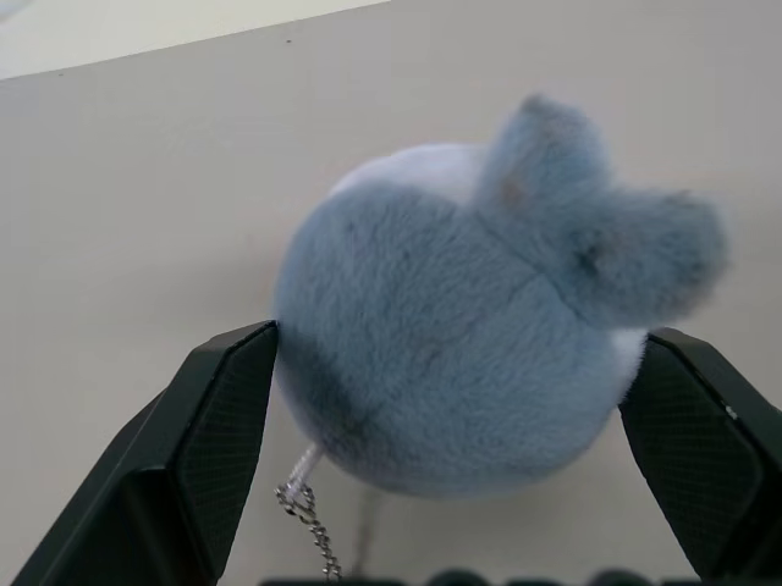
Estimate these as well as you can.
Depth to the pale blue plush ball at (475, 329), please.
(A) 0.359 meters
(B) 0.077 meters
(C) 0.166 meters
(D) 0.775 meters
B
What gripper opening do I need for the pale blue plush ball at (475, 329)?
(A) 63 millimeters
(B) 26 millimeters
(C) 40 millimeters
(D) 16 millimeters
A
